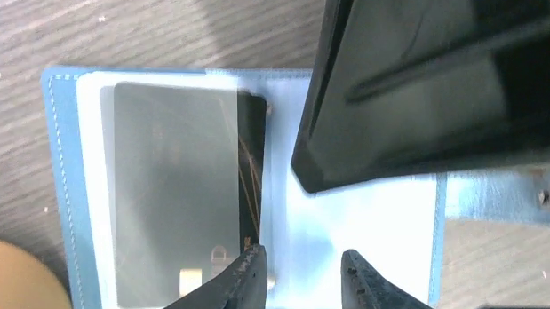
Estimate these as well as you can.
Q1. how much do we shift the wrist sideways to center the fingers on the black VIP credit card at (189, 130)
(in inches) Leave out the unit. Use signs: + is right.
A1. -1.7

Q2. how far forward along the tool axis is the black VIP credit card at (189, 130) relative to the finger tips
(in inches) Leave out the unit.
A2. 1.4

